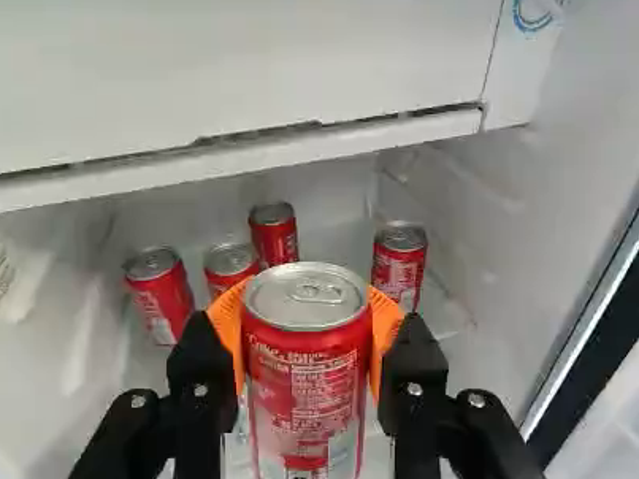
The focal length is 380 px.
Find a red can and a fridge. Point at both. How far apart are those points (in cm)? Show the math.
Red can: at (305, 319), depth ≈ 14.6 cm
Fridge: at (76, 51), depth ≈ 18.2 cm
Offset across the image ≈ 16.5 cm
Depth offset = 18.2 - 14.6 = 3.6 cm
Distance = √(offset across the image² + depth offset²) = √(16.5² + 3.6²) = 16.9 cm
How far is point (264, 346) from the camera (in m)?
0.15
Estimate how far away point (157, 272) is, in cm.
37.5
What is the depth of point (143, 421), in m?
0.11
